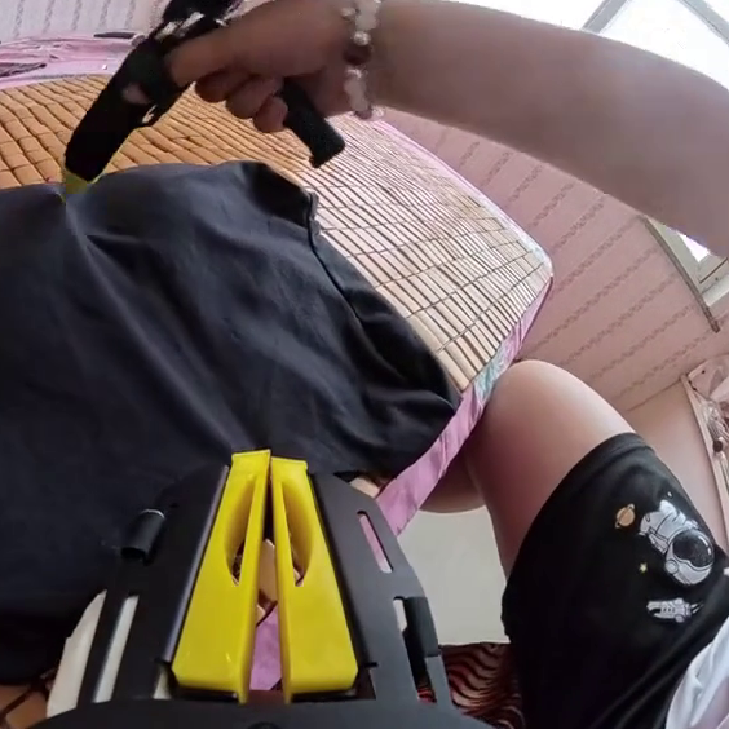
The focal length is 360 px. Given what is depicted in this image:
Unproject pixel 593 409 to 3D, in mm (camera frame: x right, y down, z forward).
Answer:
(252, 34, 366)

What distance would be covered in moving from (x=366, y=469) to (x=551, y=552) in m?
0.20

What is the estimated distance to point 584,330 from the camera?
1.64 m

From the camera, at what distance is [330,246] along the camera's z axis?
0.36 metres

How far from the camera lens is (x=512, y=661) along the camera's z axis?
0.859 ft

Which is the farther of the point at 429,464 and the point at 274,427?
the point at 429,464

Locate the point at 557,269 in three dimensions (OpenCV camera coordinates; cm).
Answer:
(89.5, -46.5, 160.8)

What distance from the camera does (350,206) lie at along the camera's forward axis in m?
0.49

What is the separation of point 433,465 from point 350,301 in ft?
0.51

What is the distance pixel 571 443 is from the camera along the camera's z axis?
335 mm

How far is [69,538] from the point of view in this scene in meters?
0.11

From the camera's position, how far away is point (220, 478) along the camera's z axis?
96 mm

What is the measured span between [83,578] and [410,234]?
53.7 cm

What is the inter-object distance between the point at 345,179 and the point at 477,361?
1.146 feet

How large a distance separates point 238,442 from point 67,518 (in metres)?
0.10

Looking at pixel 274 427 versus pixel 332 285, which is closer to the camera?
pixel 274 427

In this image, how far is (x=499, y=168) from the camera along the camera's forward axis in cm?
158.0

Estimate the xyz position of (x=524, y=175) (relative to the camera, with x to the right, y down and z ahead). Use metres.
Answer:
(0.747, -0.876, 1.540)

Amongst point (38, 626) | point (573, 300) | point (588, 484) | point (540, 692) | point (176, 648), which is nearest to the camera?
point (176, 648)

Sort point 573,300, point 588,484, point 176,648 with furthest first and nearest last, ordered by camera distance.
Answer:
point 573,300 → point 588,484 → point 176,648

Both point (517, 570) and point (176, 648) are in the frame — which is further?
point (517, 570)

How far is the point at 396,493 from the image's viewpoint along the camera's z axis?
258mm

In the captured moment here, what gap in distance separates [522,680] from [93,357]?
15.82 inches
